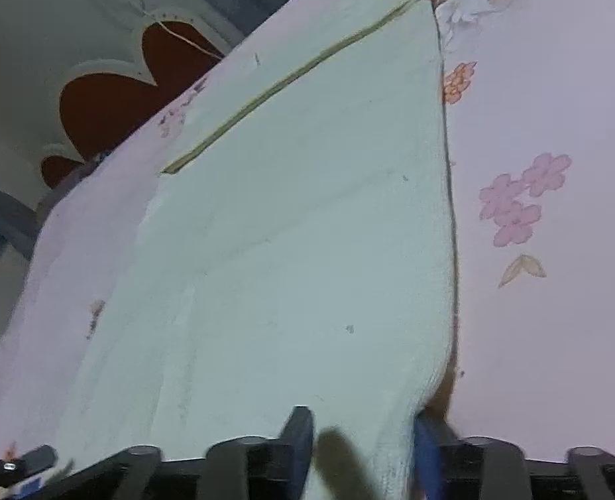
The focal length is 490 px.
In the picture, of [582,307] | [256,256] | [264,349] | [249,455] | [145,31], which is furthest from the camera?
[145,31]

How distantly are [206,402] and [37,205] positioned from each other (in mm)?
2703

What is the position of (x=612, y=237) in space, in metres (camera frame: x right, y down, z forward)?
(0.098, -0.006, 0.138)

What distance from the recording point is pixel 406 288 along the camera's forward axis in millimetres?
190

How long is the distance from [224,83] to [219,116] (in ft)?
0.43

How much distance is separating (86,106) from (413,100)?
2317 millimetres

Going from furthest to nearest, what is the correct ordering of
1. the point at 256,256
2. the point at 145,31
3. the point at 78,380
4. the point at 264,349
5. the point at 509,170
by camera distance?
1. the point at 145,31
2. the point at 78,380
3. the point at 256,256
4. the point at 264,349
5. the point at 509,170

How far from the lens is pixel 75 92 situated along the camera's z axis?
214.9cm

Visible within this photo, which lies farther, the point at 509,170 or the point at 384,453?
the point at 509,170

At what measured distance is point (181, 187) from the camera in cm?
50.7

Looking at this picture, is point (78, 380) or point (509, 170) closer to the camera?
point (509, 170)

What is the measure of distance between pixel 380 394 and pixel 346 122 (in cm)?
21.8

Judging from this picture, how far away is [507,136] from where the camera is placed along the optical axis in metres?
0.20

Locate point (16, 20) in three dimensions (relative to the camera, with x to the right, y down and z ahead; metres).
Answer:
(-1.421, -1.124, 1.890)

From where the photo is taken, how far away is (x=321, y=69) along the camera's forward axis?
1.409 ft

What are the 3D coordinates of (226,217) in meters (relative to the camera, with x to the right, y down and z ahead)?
(-0.061, -0.025, 0.368)

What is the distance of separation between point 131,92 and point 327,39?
192.5cm

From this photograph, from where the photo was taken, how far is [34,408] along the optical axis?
501 millimetres

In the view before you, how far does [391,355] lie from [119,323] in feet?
1.03

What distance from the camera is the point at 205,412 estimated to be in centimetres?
21.2

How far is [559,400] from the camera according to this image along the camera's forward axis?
0.401 feet

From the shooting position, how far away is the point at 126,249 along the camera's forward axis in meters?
0.53

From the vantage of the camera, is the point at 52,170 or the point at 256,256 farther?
the point at 52,170
